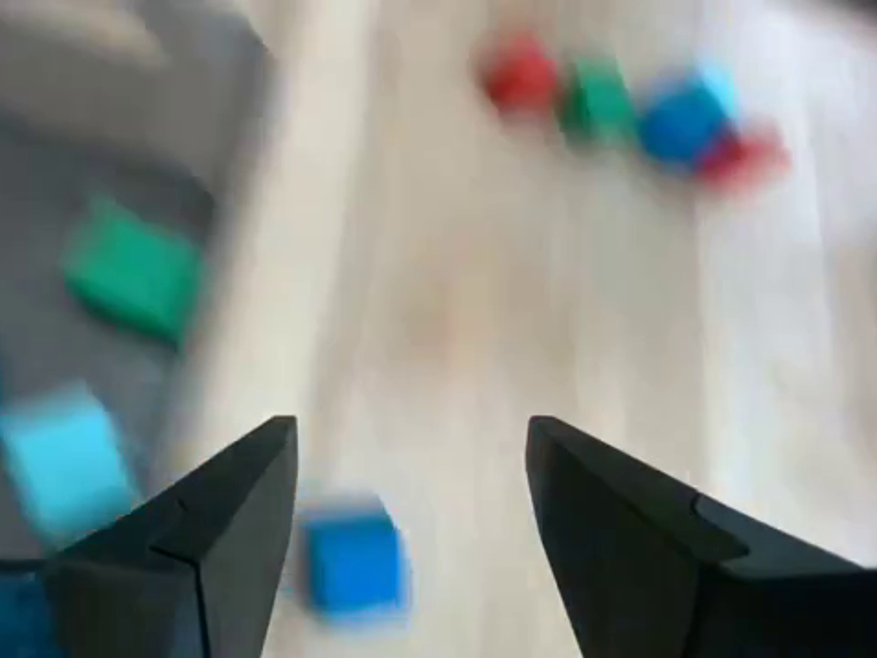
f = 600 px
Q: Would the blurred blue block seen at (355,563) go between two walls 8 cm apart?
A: Yes
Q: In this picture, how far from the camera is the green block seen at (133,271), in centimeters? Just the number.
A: 21.0
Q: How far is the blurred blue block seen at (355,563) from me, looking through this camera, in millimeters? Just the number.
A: 199
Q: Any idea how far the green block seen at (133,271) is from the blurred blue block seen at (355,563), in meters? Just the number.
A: 0.127
